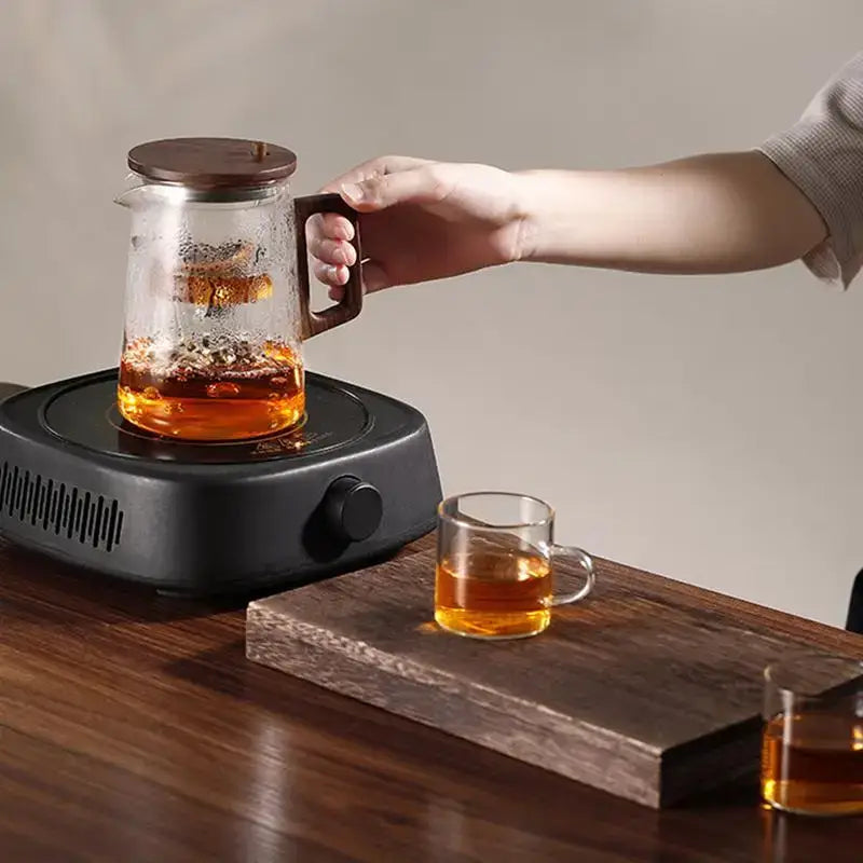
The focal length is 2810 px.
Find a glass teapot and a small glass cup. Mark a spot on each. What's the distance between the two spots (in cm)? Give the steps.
Glass teapot: pixel (220, 289), depth ~ 141.3 cm
Small glass cup: pixel (500, 565), depth ~ 129.9 cm
Difference across the image ~ 19.2 cm
Depth difference = 141.3 - 129.9 = 11.4 cm
Distance = sqrt(difference across the image**2 + depth difference**2) = sqrt(19.2**2 + 11.4**2) = 22.3 cm
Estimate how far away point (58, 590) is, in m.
1.423
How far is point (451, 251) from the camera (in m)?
1.590
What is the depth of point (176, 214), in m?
1.397
